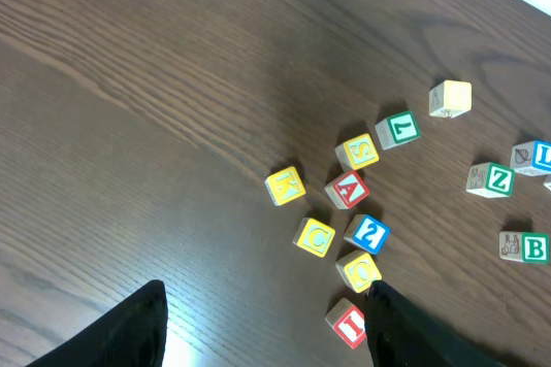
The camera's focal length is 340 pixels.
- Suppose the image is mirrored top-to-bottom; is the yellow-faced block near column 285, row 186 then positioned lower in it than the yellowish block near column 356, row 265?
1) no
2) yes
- 2)
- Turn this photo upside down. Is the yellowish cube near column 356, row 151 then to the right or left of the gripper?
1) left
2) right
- 1)
